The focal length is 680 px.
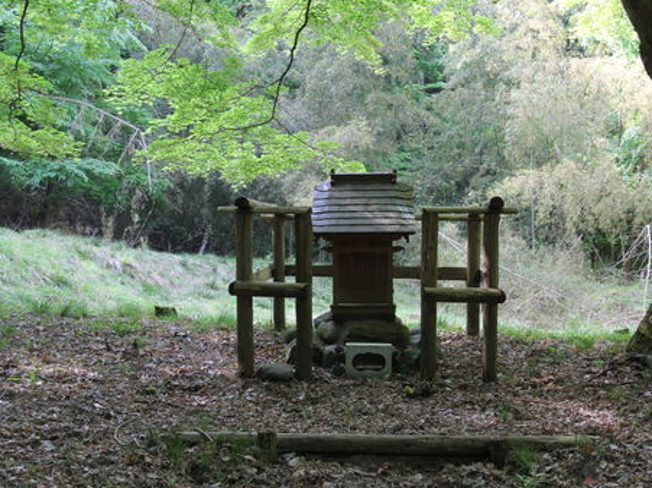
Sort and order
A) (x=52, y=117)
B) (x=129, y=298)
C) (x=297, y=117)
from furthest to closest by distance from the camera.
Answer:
(x=297, y=117) → (x=129, y=298) → (x=52, y=117)

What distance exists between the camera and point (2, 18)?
385 inches

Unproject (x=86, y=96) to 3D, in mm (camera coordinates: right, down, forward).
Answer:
(-5580, -3456, 15965)

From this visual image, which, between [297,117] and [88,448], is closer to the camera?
[88,448]

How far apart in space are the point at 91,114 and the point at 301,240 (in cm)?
1156

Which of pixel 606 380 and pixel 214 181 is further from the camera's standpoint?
pixel 214 181

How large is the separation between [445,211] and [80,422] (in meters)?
3.44

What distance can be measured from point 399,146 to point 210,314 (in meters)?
8.95

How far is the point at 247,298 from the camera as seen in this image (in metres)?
5.89

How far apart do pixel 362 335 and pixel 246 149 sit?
3007mm

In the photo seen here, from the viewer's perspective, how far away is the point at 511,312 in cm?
1425

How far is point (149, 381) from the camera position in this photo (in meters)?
5.57

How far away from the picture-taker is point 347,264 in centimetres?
654

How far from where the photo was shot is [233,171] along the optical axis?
824 cm

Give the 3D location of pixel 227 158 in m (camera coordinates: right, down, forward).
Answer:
(-1.34, -1.17, 9.27)

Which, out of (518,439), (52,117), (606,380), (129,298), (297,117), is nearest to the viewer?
(518,439)

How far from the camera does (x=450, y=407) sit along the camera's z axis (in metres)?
5.04

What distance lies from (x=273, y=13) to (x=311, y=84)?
920 cm

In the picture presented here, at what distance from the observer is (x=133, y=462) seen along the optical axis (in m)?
3.82

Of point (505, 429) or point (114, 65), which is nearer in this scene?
point (505, 429)

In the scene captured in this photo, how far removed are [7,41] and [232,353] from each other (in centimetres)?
1055

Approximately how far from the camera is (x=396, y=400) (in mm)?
5272

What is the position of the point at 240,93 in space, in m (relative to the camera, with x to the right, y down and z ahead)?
(-0.98, -1.75, 7.85)
